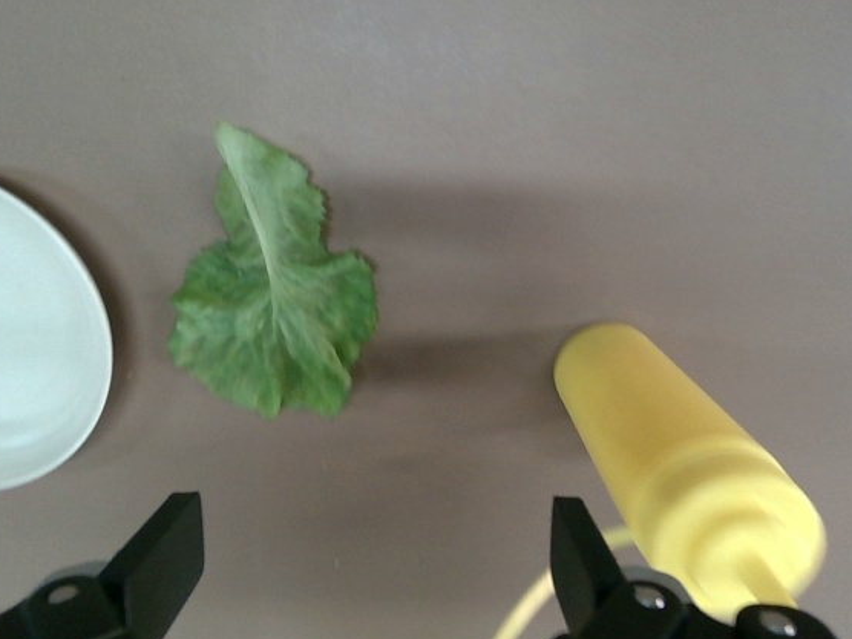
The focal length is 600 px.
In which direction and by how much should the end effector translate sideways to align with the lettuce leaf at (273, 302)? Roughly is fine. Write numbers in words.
Left by seven centimetres
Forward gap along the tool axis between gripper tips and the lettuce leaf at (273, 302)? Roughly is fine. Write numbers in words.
Eighteen centimetres
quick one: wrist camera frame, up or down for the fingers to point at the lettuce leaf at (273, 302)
Up
